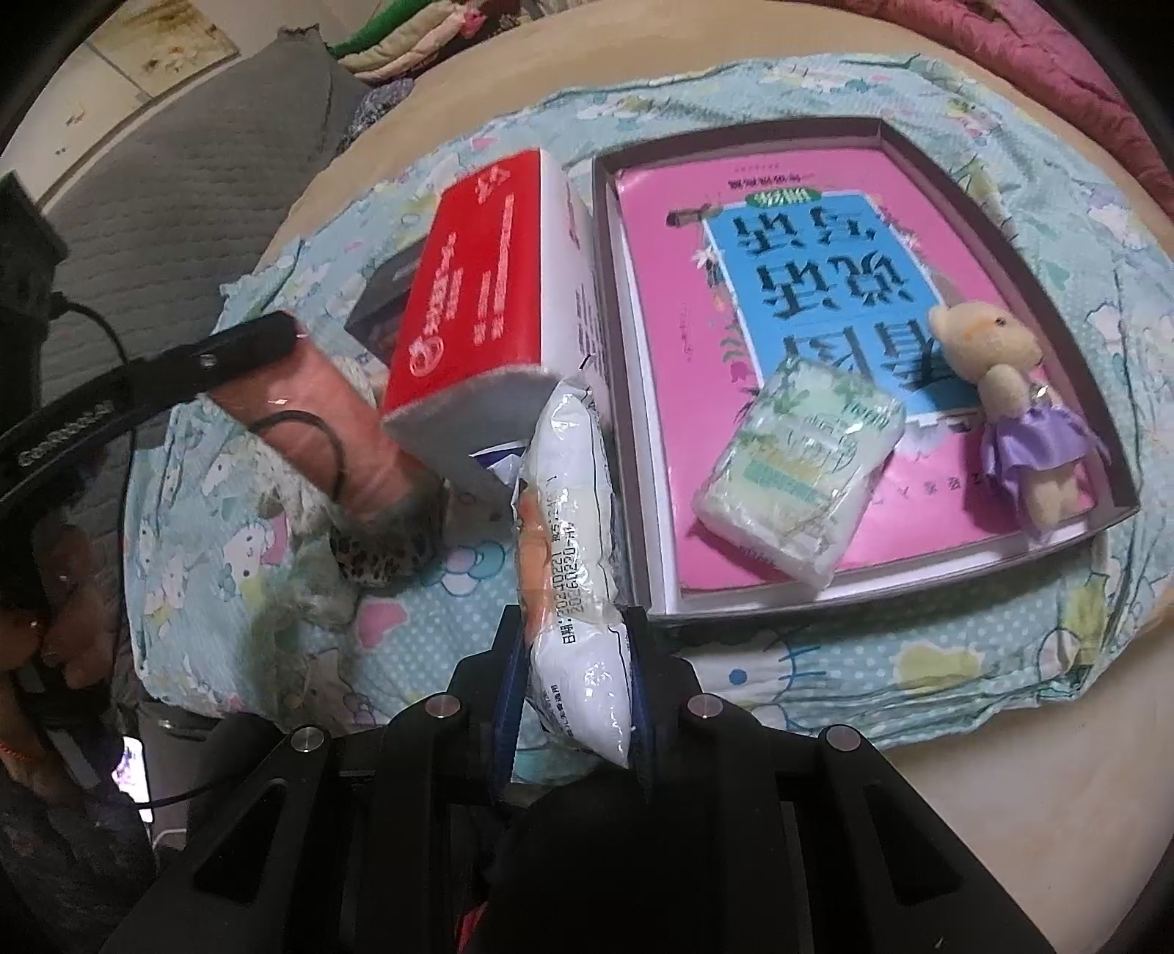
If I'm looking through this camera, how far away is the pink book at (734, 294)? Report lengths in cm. 20.3 cm
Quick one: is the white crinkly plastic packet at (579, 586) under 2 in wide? yep
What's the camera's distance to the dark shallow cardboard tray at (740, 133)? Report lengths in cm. 22.2 cm
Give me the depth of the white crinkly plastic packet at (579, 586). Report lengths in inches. 4.0 in
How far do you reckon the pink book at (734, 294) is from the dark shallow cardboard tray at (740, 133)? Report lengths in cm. 15.7 cm
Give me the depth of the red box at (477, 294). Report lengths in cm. 15.5 cm
